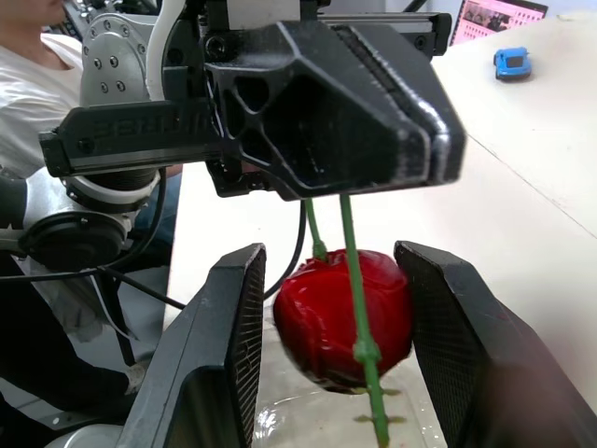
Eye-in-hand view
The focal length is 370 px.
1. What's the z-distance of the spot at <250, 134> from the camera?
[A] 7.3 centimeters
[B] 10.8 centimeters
A
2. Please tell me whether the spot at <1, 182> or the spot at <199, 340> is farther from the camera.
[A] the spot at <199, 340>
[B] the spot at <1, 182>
B
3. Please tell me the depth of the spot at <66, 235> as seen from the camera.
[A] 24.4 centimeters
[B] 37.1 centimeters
A
